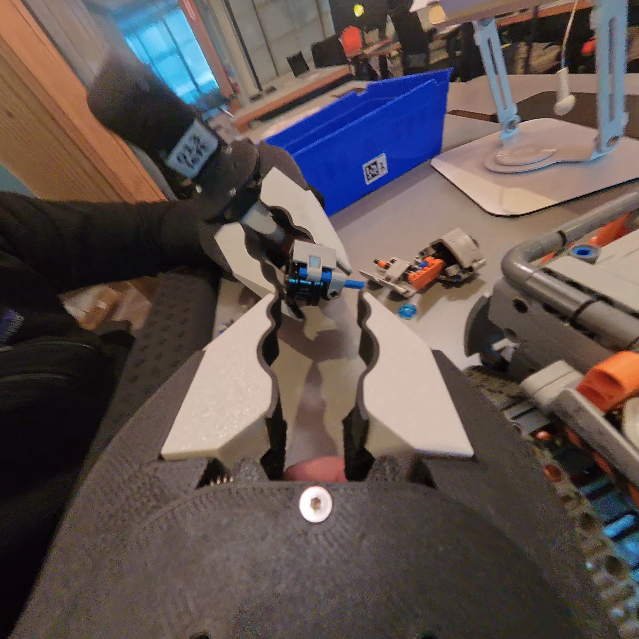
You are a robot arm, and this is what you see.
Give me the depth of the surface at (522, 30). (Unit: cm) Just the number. 161.9
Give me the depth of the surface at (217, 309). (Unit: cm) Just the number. 35.2
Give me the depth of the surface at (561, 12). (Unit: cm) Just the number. 137.9
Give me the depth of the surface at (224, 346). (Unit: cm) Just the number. 9.3
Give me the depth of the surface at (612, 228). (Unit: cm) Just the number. 10.7
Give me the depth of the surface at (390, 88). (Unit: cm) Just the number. 47.7
